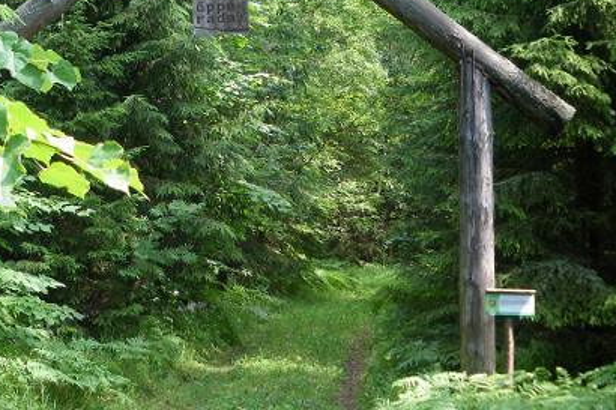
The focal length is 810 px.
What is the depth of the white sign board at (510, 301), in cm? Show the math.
Edges: (485, 302), (535, 303)
True size ≈ 37.1 cm
Size in pixels = √((535 - 485)² + (303 - 302)²) = 50 px
Depth = focal length · true size / size in pixels = 810 · 37.1 / 50 = 601.0 cm
